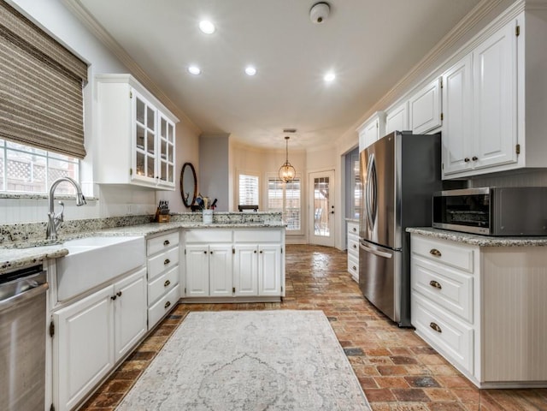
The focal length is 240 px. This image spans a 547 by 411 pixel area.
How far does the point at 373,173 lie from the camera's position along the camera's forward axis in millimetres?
2555

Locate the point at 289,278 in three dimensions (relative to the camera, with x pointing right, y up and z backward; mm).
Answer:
(245, -1134, -3703)

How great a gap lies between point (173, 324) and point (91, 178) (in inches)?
61.3

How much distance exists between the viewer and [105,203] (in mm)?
2342

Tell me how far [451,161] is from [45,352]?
295 centimetres

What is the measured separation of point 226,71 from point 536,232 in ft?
10.6

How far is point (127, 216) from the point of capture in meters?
2.65

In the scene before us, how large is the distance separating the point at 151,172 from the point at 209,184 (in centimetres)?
275

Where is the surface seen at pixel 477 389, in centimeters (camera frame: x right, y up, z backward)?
(127, -115, -149)

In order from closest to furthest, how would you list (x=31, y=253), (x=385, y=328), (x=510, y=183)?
(x=31, y=253) < (x=510, y=183) < (x=385, y=328)

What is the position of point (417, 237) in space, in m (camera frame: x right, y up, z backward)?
(1.25, -0.28, -2.08)

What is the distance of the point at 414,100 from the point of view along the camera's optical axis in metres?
2.51

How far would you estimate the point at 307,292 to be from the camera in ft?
10.2

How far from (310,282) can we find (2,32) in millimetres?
3734

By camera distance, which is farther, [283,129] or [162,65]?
[283,129]

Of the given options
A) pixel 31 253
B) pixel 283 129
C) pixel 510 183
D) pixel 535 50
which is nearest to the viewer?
pixel 31 253

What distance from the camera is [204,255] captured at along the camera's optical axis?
2734 millimetres

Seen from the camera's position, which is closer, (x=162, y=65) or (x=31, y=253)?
(x=31, y=253)

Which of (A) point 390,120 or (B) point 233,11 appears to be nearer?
(B) point 233,11

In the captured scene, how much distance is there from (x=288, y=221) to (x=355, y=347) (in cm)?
520

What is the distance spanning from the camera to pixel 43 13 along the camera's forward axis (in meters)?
1.72

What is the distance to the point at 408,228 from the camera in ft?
7.08

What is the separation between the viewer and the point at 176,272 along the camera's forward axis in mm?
2627
